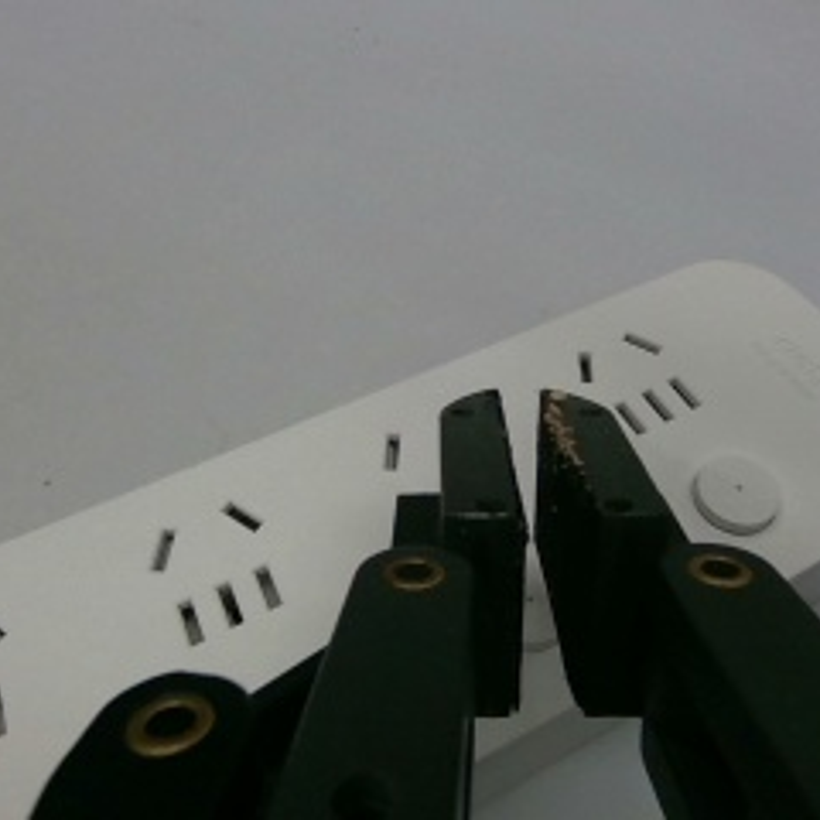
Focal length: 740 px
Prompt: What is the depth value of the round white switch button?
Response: 13 cm.

